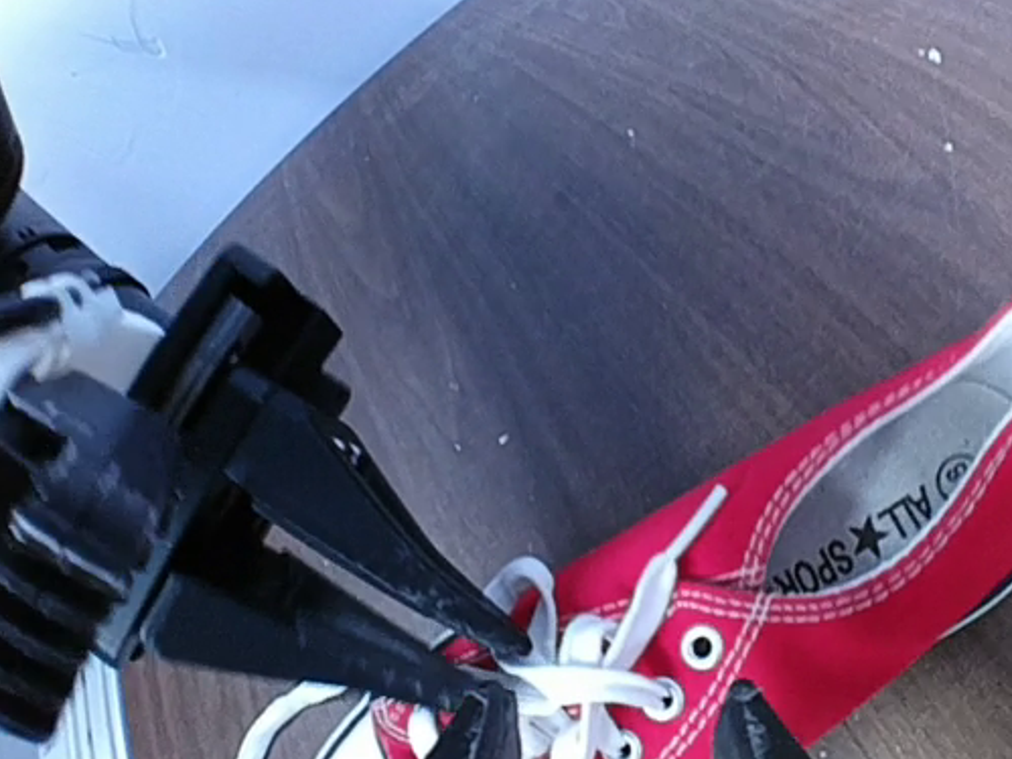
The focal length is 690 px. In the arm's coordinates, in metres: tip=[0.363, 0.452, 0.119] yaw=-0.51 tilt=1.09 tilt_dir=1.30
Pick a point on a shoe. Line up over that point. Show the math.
Shoe: pixel (820, 565)
Going straight down, the gripper lands at: (766, 730)
Error right in the picture ≈ 0.022 m
Error up in the picture ≈ 0.040 m
Picture right, in the arm's axes = (cos(yaw), sin(yaw)) = (cos(-0.51), sin(-0.51)) = (0.873, -0.488)
Picture up, in the arm's axes = (-sin(yaw), cos(yaw)) = (0.488, 0.873)
Move = error right * picture right + error up * picture up = 0.022 * (0.873, -0.488) + 0.040 * (0.488, 0.873) = (0.039, 0.024) m
New position = tip + move = (0.363, 0.452) + (0.039, 0.024) = (0.402, 0.476) m
Distance to move = sqrt(0.039^2 + 0.024^2) = 0.046 m
Already lined up (within 0.02 m)? 0.046 >= 0.02, so no
